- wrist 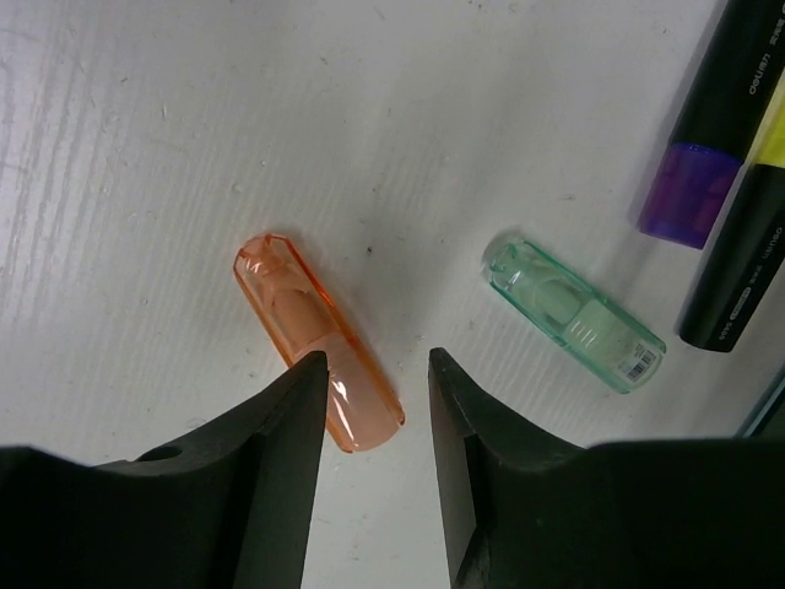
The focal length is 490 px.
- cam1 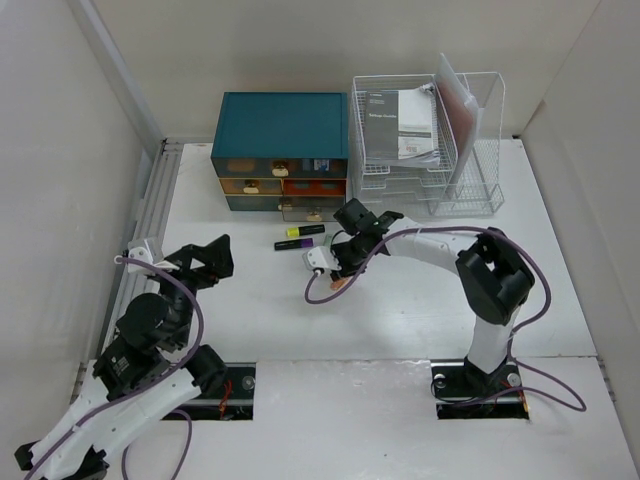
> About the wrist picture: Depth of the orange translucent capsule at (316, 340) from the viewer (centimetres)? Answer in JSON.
{"estimate_cm": 15.6}
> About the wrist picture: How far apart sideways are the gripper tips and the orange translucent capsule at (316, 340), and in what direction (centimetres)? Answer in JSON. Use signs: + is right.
{"right_cm": -2.0}
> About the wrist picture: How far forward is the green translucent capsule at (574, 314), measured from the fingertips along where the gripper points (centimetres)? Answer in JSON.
{"estimate_cm": 2.5}
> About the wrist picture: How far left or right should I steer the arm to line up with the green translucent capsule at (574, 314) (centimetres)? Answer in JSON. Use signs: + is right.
{"right_cm": 7.0}
